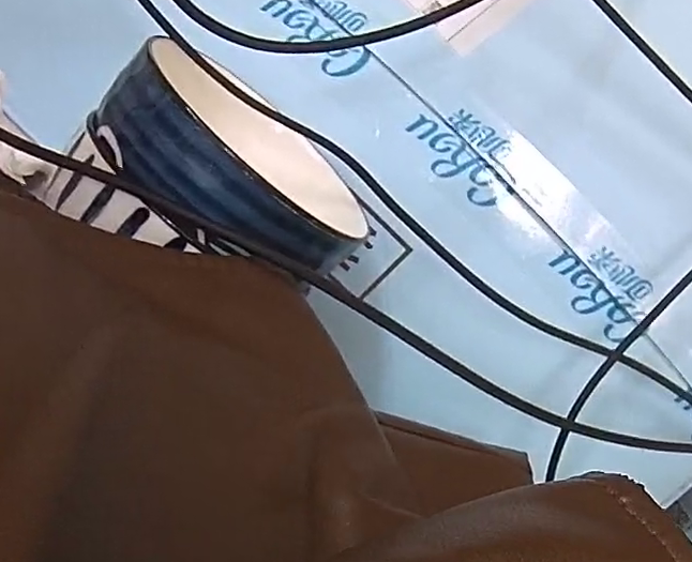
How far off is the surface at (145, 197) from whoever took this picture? 10 inches
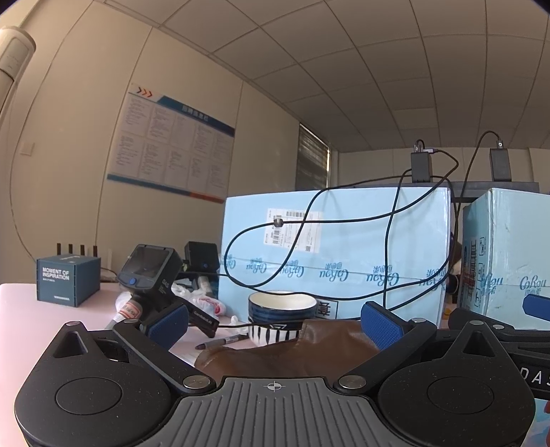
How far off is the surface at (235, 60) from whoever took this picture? 86 inches
